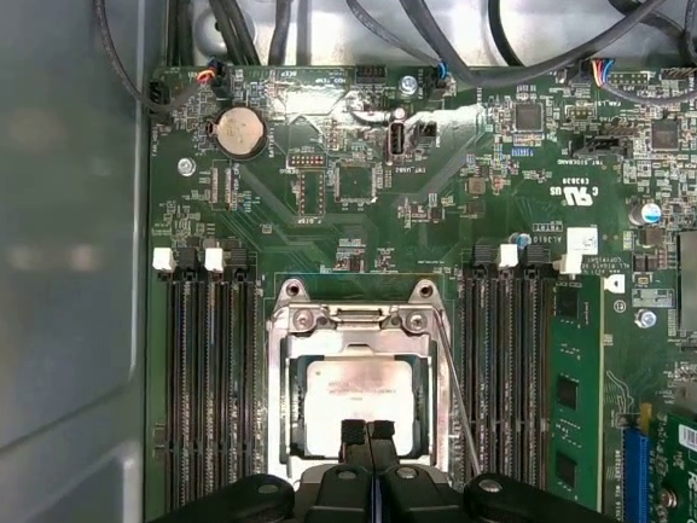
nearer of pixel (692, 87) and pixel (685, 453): pixel (685, 453)
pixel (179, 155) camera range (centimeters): 20.3
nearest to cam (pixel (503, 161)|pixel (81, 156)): pixel (81, 156)
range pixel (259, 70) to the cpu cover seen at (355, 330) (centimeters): 11.8
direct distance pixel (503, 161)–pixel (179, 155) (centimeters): 13.8
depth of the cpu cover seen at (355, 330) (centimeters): 19.6
